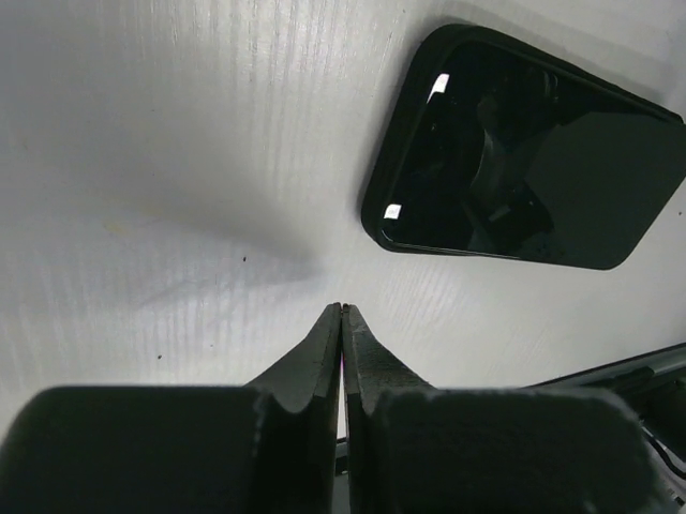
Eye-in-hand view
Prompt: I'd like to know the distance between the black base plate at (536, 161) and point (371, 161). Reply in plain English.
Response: The Euclidean distance from the black base plate at (536, 161) to point (371, 161) measures 6.5 cm.

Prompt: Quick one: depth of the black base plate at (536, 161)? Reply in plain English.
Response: The black base plate at (536, 161) appears at a camera distance of 15.7 cm.

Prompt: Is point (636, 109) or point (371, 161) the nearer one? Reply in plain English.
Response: Of point (371, 161) and point (636, 109), the one nearer the lens is point (371, 161).

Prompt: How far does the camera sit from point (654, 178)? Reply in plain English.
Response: Point (654, 178) has a depth from the camera of 19.3 cm.

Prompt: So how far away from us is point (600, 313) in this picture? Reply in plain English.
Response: Along the camera's viewing axis, point (600, 313) is 29.7 cm out.

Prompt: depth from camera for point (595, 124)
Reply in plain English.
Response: Measured from the camera, point (595, 124) is 16.1 cm away.

